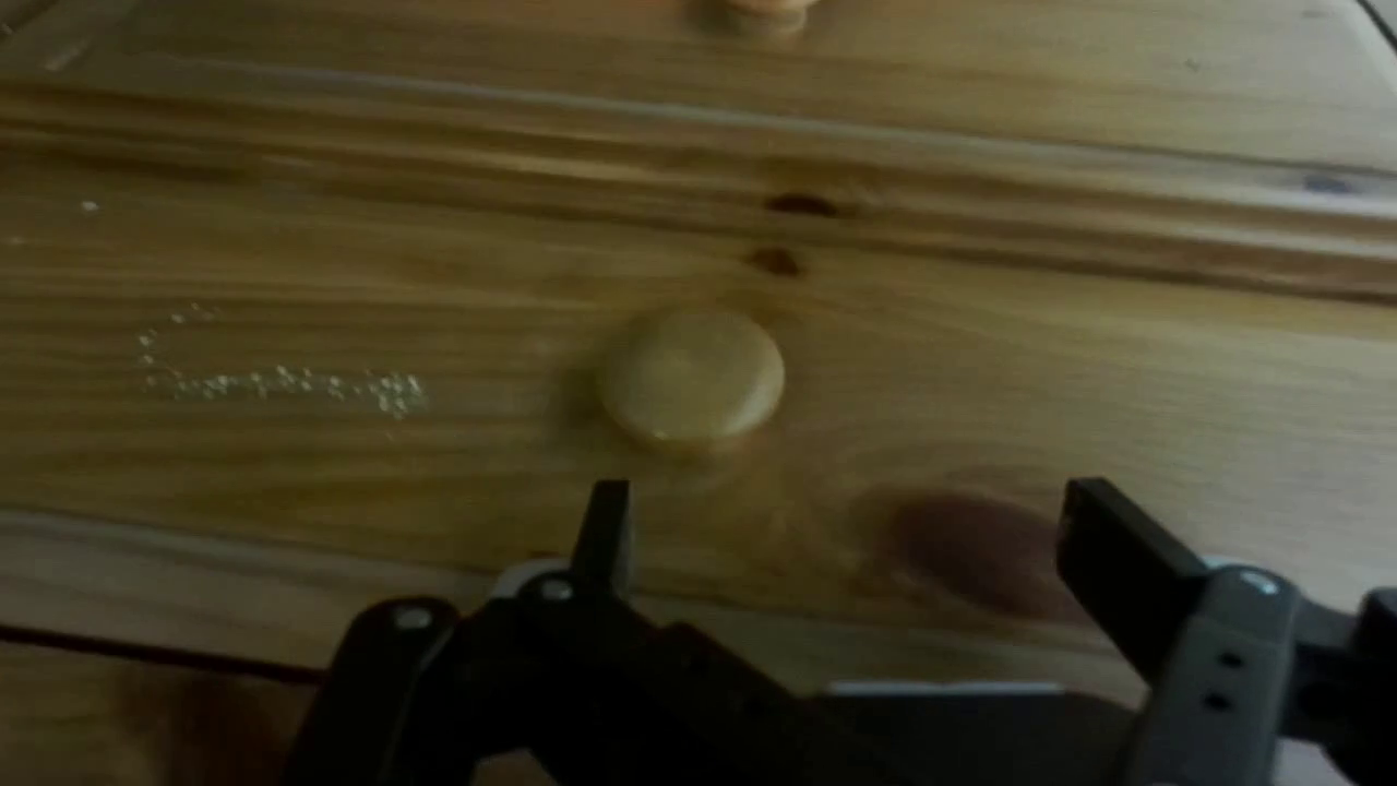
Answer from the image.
**Question:** Looking at the round wooden knob at (693, 376), how wide is it?
**Answer:** 46 millimetres, roughly.

**Question:** Estimate the camera's range to the round wooden knob at (693, 376).
**Answer:** Around 191 millimetres.

